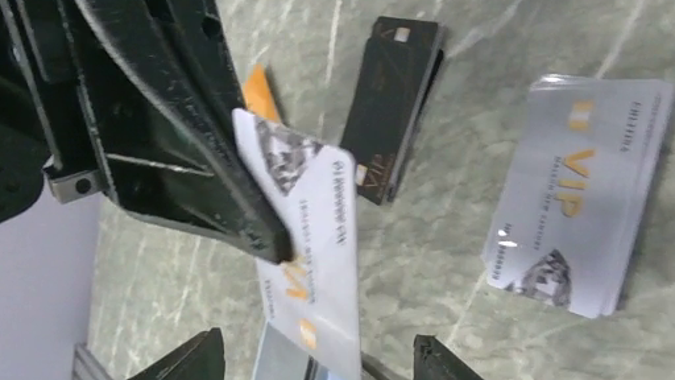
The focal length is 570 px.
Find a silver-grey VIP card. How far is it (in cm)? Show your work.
Pixel: (584, 157)
Edges: (543, 300), (607, 80)
Size in the image = √((607 − 543)² + (300 − 80)²) = 229 px
Real size ≈ 8.8 cm
Distance = focal length × real size ÷ size in the image = 570 × 8.8 ÷ 229 = 21.9 cm
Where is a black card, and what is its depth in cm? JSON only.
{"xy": [402, 57], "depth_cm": 30.6}
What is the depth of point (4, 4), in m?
0.19
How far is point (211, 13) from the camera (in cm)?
19.6
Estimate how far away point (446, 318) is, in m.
0.28
